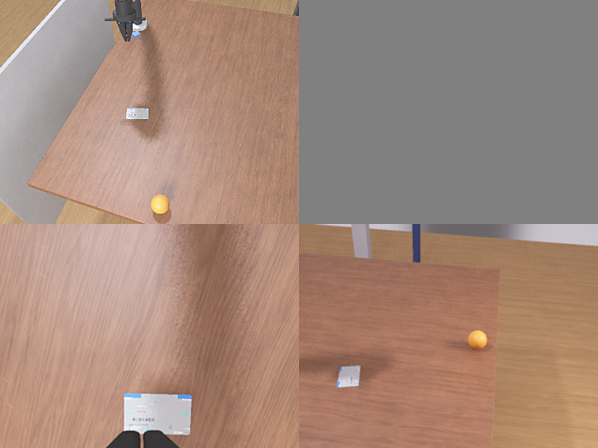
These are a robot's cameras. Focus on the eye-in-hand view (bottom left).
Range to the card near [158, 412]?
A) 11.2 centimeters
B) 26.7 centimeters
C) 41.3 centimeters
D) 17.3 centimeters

C

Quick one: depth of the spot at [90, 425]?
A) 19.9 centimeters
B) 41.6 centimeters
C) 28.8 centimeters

B

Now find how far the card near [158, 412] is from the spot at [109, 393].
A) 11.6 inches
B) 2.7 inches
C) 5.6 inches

B

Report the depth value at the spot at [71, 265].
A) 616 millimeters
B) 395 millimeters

B

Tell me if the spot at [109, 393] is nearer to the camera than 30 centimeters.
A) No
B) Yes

A

